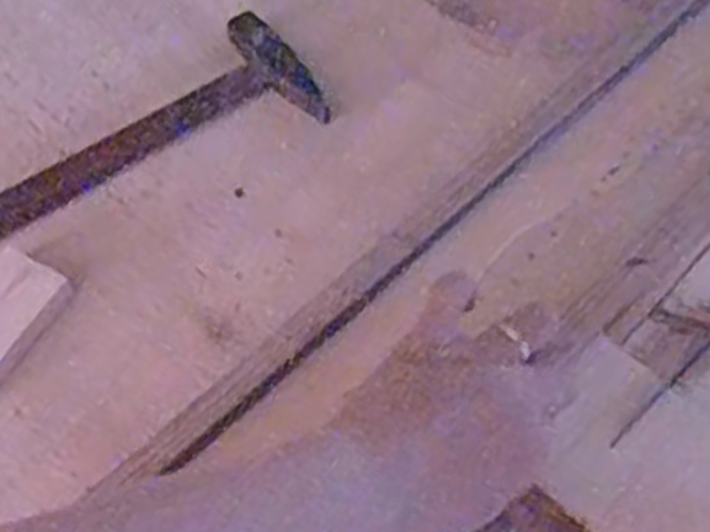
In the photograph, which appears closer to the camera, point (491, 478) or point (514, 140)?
point (491, 478)

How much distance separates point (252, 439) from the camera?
50.3 centimetres

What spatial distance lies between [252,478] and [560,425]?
0.532ft

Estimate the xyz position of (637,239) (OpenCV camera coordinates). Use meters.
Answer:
(0.163, -0.016, 0.582)

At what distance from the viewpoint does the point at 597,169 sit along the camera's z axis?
594 millimetres

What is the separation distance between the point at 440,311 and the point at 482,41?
0.21 meters

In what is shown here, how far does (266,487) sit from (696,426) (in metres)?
0.23

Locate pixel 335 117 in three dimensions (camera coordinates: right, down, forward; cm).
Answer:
(-1.2, -9.2, 61.7)

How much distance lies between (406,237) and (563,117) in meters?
0.13

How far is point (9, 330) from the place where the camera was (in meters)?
0.54

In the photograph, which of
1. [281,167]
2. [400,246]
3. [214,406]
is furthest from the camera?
[281,167]

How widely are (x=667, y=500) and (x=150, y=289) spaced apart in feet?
0.99

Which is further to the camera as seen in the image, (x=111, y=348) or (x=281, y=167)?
(x=281, y=167)

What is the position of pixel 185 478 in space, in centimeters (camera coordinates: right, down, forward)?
(-8.3, 10.5, 48.7)

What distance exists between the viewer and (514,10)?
66.6 centimetres

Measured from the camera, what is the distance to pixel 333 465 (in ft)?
1.68

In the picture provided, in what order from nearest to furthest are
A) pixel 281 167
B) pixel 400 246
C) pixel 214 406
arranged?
pixel 214 406
pixel 400 246
pixel 281 167

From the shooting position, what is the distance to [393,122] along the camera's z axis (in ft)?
2.00

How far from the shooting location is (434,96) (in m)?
0.62

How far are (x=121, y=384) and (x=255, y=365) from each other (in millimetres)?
82

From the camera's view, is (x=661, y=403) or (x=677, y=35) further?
(x=677, y=35)

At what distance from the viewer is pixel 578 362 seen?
540 mm

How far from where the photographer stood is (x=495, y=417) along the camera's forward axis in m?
0.53
